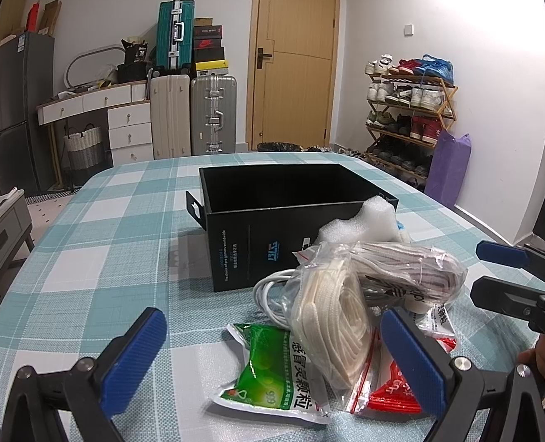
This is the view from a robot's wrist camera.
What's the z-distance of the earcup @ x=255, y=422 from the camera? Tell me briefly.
I can't tell, because I don't see any earcup.
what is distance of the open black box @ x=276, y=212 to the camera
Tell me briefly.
That's 18.7 centimetres.
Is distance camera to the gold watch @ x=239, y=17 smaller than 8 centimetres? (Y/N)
I don't see the gold watch anywhere in the frame.
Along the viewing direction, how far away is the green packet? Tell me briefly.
Estimated at 12.8 centimetres.
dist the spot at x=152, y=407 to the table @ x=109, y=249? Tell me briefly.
roughly 19.2 centimetres
